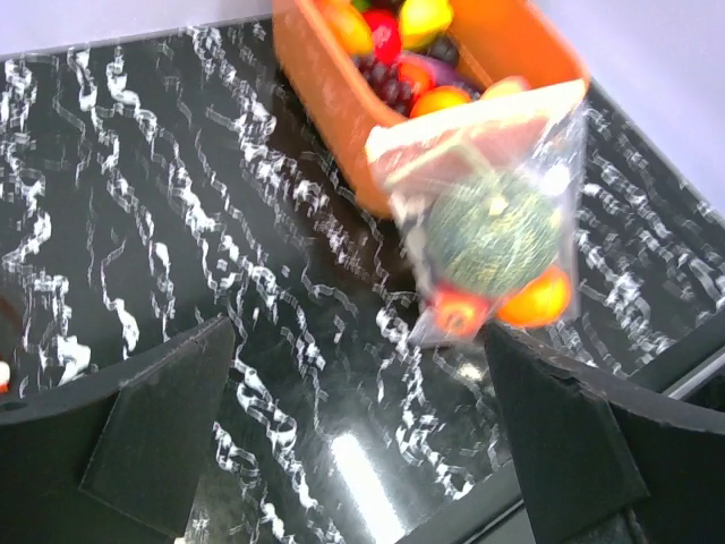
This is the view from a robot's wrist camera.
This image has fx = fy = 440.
| the green netted melon at 494,231 physical width (centimetres) | 12.0 |
